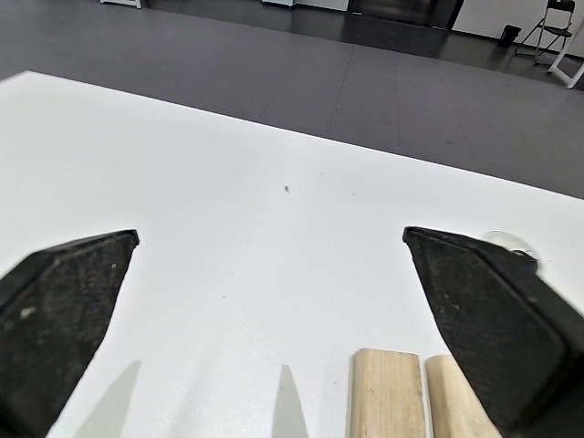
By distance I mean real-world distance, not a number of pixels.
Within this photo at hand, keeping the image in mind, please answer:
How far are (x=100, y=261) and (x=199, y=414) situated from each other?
0.125m

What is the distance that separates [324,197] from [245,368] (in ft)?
0.639

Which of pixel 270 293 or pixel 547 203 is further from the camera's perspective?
pixel 547 203

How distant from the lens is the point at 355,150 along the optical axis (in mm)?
388

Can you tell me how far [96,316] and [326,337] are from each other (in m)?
0.156

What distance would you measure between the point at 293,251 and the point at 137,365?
14.1 centimetres

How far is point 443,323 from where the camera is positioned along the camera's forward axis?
0.078m

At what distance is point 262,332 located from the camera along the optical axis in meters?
0.196

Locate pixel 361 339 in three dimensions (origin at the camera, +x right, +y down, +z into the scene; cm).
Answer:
(5.4, 8.1, 20.1)

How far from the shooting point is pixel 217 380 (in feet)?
0.562

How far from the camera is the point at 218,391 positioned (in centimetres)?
16.7

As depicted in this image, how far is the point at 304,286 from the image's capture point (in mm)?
226

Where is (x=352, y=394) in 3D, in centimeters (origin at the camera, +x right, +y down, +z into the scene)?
(4.0, 10.1, 16.9)

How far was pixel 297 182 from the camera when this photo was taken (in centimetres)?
32.2

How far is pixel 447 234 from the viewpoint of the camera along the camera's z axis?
0.082 metres

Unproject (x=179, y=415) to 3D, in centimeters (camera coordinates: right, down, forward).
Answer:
(-6.1, 10.6, 15.7)

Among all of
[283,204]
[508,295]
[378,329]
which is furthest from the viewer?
[283,204]

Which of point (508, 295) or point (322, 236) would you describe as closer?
point (508, 295)

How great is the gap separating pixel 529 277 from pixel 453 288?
17 mm

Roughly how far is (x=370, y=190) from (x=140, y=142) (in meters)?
0.282

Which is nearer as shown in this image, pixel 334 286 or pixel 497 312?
pixel 497 312

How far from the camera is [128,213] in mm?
256

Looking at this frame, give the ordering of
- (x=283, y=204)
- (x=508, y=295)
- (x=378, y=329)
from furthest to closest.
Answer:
(x=283, y=204) → (x=378, y=329) → (x=508, y=295)
